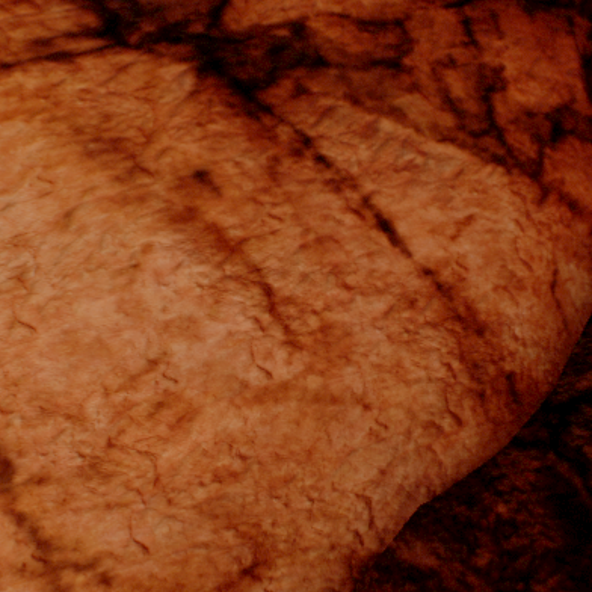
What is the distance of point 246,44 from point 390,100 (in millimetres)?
769

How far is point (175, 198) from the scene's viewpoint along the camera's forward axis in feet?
7.42

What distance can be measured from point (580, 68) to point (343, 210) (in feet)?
6.68

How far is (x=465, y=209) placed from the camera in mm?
2483

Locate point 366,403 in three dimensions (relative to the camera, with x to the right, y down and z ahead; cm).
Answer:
(32, 51, 216)

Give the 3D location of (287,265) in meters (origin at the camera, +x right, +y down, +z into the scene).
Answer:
(-0.03, -0.12, 2.21)

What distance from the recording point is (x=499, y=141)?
2681mm

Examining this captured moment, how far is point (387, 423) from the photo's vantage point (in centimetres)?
217

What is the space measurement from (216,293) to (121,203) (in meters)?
0.58

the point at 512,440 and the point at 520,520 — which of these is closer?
the point at 520,520

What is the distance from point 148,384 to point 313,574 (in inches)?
45.1

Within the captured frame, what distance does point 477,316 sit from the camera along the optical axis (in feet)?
7.65

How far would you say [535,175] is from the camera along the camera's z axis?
8.66 feet

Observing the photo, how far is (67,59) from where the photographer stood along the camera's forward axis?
242 centimetres

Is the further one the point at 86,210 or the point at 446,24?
the point at 446,24

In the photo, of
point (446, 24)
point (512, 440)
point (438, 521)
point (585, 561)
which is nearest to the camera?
point (585, 561)

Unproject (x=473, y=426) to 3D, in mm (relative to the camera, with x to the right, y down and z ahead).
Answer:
(866, 644, 2257)

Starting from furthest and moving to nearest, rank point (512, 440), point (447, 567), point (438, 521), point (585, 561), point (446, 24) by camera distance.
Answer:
1. point (446, 24)
2. point (512, 440)
3. point (438, 521)
4. point (447, 567)
5. point (585, 561)

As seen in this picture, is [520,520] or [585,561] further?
[520,520]

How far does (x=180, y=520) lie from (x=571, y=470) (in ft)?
5.65

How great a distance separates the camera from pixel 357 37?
2.77 metres

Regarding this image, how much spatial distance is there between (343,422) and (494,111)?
1.91 m

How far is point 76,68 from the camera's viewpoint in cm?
240
